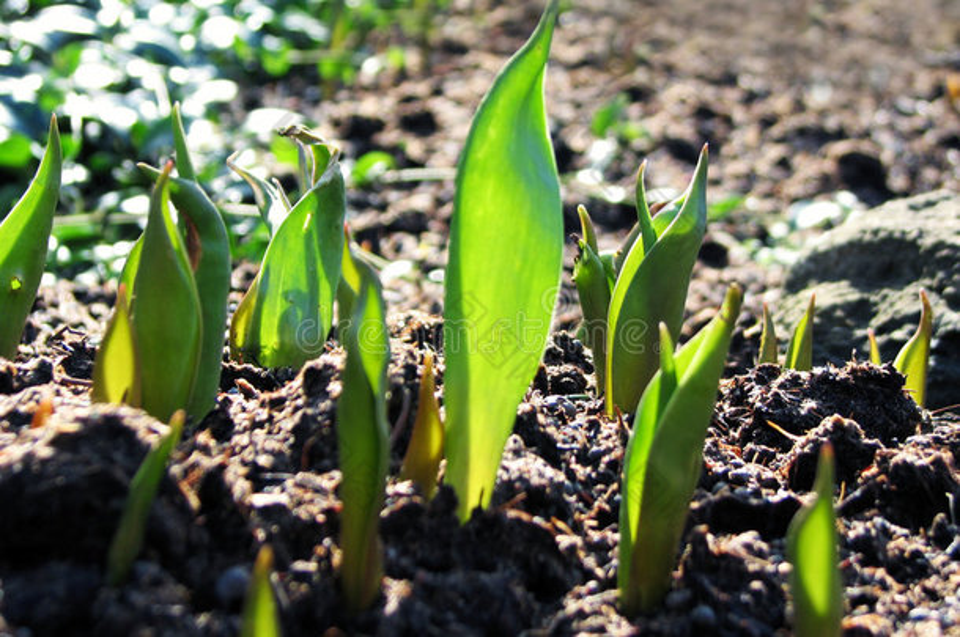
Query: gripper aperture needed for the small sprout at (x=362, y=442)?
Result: around 12 millimetres
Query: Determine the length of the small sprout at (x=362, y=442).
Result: around 85 millimetres
